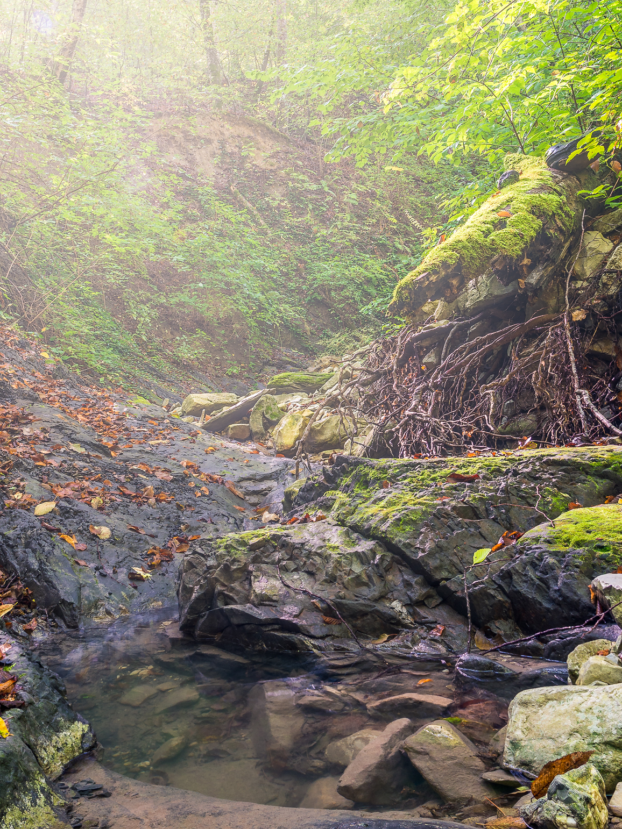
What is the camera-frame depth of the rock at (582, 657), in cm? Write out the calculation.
Edges: (569, 679), (612, 641)
Real size across the line of sight ≈ 33.8 cm
Size in pixels = √((612 − 569)² + (679 − 641)²) = 57 px
Focal length ≈ 600 px
Distance from the camera = focal length × real size / size in pixels = 600 × 33.8 / 57 = 355.8 cm
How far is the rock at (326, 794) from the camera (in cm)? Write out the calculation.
Edges: (299, 803), (354, 804)
Real size across the line of sight ≈ 27.3 cm
Size in pixels = √((354 − 299)² + (804 − 803)²) = 55 px
Distance from the camera = focal length × real size / size in pixels = 600 × 27.3 / 55 = 297.8 cm
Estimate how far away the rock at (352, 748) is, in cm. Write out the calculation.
Edges: (324, 757), (382, 730)
Real size across the line of sight ≈ 35.2 cm
Size in pixels = √((382 − 324)² + (757 − 730)²) = 64 px
Distance from the camera = focal length × real size / size in pixels = 600 × 35.2 / 64 = 330.0 cm
